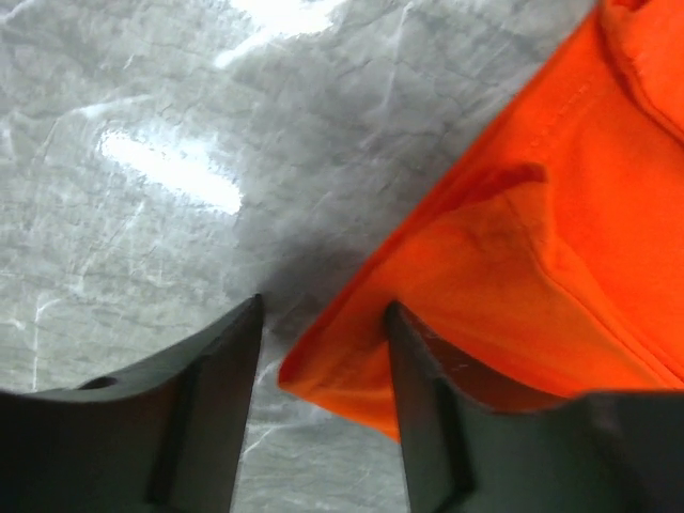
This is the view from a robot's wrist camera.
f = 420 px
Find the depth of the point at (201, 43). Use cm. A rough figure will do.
Roughly 12cm

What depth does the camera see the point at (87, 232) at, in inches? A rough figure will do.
Roughly 6in

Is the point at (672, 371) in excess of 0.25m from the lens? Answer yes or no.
No

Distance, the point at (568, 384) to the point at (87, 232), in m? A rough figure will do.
Roughly 0.18m

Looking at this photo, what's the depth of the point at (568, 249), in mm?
Roughly 139mm

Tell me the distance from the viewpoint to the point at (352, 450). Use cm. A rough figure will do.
Roughly 18cm

